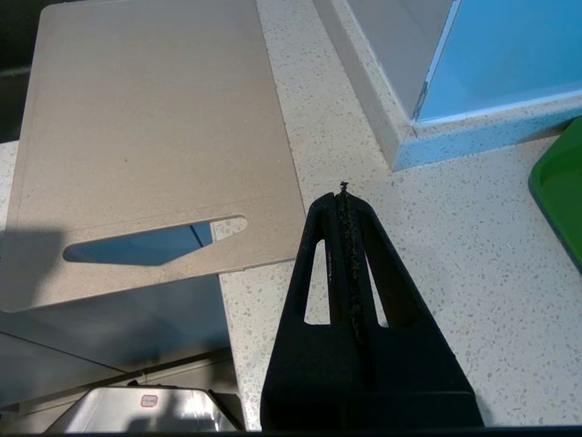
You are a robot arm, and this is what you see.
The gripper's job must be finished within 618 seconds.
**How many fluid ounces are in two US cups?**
16 fluid ounces

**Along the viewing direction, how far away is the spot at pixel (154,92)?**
Approximately 16.0 inches.

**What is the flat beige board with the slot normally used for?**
Cutting food on

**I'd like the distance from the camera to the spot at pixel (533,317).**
Approximately 11.6 inches.

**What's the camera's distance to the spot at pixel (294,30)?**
Approximately 17.8 inches.

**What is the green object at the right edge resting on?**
The speckled countertop

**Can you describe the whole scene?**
A black gripper points down over a pale speckled countertop. A flat beige board with a slot cut in it lies on the left, hanging over the counter's edge, and part of a green object shows at the right. There is a blue surface at the top right and a shiny metallic object at the bottom left.

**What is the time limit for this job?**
The time limit is 618 seconds.

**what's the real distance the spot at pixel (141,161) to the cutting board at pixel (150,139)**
Approximately 1.0 inches.

